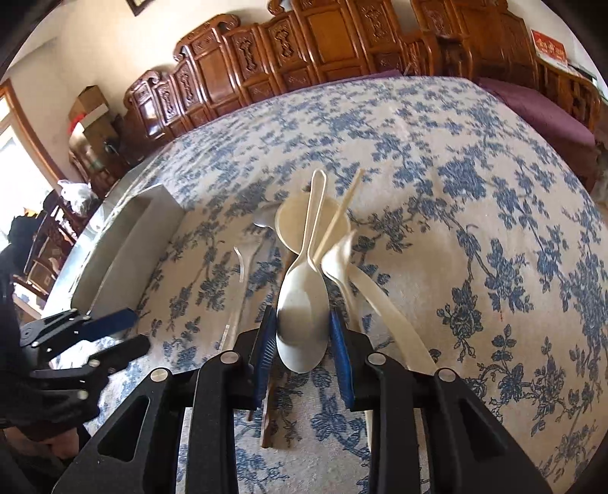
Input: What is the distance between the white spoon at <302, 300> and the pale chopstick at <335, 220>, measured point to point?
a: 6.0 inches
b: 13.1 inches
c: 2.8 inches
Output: c
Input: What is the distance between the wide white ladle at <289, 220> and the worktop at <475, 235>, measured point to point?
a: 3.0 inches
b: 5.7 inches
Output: b
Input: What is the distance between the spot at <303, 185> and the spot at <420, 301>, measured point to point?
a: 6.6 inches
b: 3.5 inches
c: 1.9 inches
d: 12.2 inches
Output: a
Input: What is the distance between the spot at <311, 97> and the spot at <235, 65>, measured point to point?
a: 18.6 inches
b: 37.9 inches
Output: b
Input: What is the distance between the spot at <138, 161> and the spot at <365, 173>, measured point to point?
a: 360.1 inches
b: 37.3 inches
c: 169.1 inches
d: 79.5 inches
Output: d
